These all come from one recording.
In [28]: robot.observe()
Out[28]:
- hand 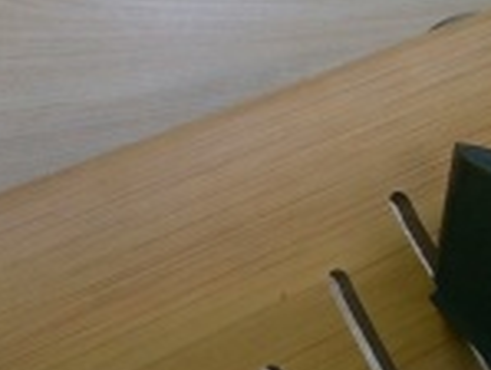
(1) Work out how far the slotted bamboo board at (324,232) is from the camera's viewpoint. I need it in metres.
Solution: 0.096m or so.
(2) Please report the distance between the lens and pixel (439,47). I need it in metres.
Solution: About 0.110m from the camera.
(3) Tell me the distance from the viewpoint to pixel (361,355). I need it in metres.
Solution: The depth is 0.092m.
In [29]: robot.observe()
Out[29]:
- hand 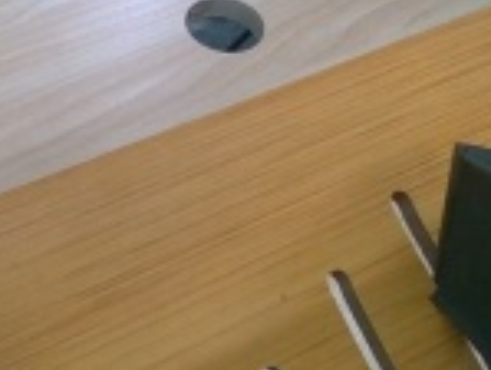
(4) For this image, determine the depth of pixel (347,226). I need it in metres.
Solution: I'd estimate 0.097m.
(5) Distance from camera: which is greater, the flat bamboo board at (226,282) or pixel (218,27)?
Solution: pixel (218,27)
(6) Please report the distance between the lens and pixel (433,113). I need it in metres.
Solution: About 0.105m.
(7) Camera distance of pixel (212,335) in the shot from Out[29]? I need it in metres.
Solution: It's 0.088m away.
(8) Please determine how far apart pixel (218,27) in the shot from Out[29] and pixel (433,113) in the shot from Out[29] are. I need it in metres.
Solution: Estimated: 0.356m.
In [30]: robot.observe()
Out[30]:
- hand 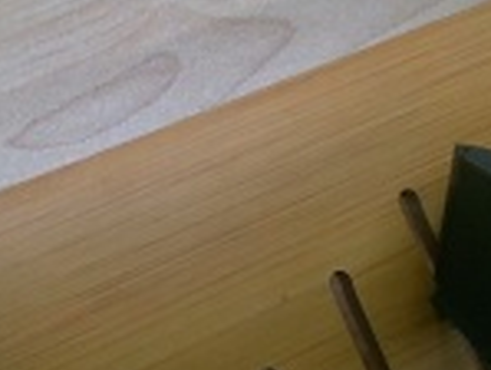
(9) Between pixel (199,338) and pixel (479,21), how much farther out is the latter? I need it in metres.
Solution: About 0.021m further away.
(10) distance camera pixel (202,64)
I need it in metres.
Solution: The depth is 0.141m.
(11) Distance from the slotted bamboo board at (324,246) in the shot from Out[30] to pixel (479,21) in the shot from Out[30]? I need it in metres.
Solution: Estimated: 0.040m.
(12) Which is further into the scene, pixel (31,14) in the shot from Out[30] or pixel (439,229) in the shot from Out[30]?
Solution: Pixel (31,14) in the shot from Out[30], it's more distant.
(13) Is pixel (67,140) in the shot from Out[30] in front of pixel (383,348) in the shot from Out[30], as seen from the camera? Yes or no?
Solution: No.
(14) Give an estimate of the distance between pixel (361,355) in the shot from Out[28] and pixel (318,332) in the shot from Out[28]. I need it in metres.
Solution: I get 0.006m.
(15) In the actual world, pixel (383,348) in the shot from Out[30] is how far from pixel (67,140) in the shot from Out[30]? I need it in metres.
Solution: It's about 0.068m.
